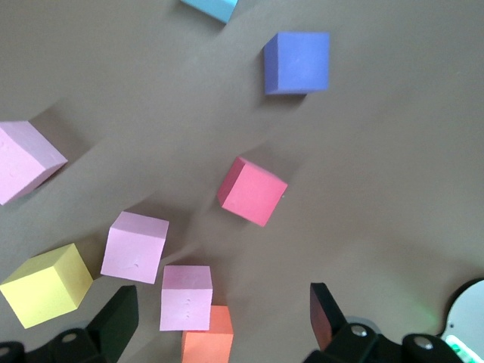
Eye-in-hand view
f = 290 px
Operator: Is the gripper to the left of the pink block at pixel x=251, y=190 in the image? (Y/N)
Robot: Y.
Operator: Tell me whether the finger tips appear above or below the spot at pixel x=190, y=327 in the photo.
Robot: Above.
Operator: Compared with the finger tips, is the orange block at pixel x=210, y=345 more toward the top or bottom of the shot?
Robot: Bottom.
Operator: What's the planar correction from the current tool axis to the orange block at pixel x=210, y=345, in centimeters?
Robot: Left by 3.1 centimeters, down by 18.0 centimeters.
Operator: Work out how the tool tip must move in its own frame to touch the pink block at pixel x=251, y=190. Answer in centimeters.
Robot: Right by 2.2 centimeters, up by 2.9 centimeters, forward by 18.5 centimeters.
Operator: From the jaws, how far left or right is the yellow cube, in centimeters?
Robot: Left by 20.7 centimeters.
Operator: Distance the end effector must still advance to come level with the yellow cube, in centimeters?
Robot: 15.5 centimeters.
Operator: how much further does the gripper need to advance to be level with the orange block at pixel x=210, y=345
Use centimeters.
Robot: 20.0 centimeters.
